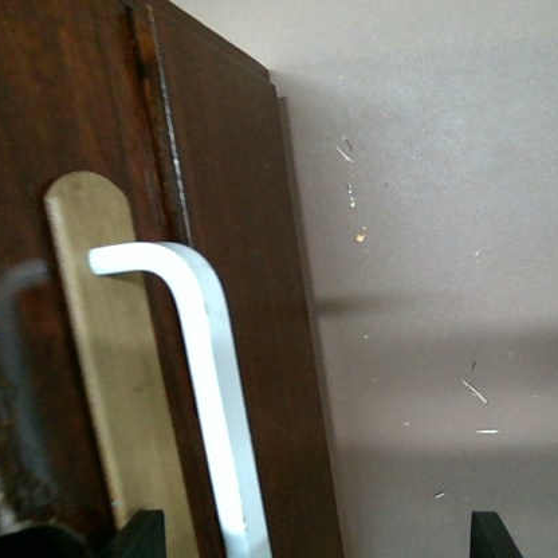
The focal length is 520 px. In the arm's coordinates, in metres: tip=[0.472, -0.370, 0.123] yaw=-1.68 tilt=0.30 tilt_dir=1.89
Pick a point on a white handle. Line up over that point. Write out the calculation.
White handle: pixel (220, 403)
Spot straight below the gripper: (398, 390)
Offset right in the image: about -0.015 m
Offset up in the image: about 0.050 m (as if seen from straight overhead; perspective puts the point's pixel below the landing spot)
Image right, in the arm's axes = (cos(yaw), sin(yaw)) = (cos(-1.68), sin(-1.68)) = (-0.109, -0.994)
Image up, in the arm's axes = (-sin(yaw), cos(yaw)) = (0.994, -0.109)
Move = offset right * image right + offset up * image up = -0.015 * (-0.109, -0.994) + 0.050 * (0.994, -0.109) = (0.051, 0.009) m
Goal = tip + move = (0.472, -0.370) + (0.051, 0.009) = (0.523, -0.361) m
Length of the move = sqrt(0.051^2 + 0.009^2) = 0.052 m
Lined up to begin with (within 0.02 m)? 0.052 >= 0.02, so no
